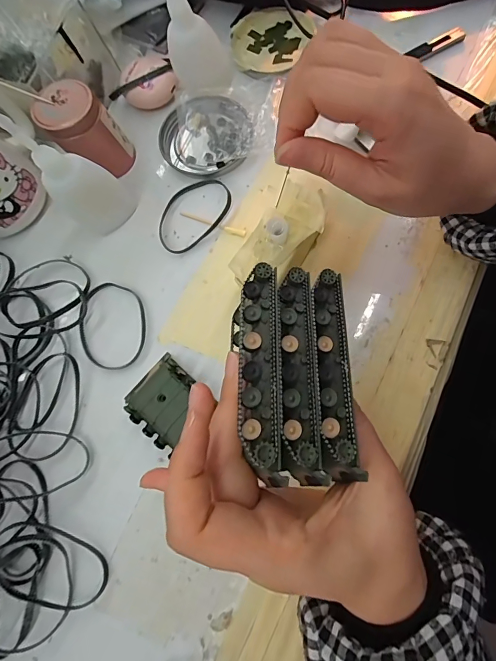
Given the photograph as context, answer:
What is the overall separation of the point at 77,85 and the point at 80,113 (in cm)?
2.5

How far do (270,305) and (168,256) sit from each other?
15.5 cm

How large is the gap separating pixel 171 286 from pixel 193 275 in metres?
0.019

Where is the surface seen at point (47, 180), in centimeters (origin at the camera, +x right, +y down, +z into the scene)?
(-13.0, -10.4, 27.0)

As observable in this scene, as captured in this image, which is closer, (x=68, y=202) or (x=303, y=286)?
(x=303, y=286)

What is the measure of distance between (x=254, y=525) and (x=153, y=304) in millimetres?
190

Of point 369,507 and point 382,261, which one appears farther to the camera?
point 382,261

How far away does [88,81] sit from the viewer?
33.3 centimetres

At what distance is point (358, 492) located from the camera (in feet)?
0.554

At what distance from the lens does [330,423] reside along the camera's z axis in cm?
16.5

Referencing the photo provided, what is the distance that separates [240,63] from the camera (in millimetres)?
326

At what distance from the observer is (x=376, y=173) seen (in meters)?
0.179

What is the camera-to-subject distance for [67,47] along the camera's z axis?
0.296 m

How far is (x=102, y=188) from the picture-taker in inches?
11.53

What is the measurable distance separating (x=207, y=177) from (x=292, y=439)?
236 millimetres

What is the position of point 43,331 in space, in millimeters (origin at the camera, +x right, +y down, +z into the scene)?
(-143, -4, 309)

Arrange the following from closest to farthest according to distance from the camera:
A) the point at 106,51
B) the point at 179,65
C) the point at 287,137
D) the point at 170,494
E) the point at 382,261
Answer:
the point at 170,494 → the point at 287,137 → the point at 382,261 → the point at 179,65 → the point at 106,51

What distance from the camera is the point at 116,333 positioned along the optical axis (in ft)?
1.012

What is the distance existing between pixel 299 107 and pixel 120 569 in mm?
294

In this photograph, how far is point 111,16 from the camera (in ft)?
1.134

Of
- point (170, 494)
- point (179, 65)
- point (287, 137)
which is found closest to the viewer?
point (170, 494)

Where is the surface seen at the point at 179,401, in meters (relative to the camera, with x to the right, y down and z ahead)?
(-0.041, 0.045, 0.276)

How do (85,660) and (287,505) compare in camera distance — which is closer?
(287,505)
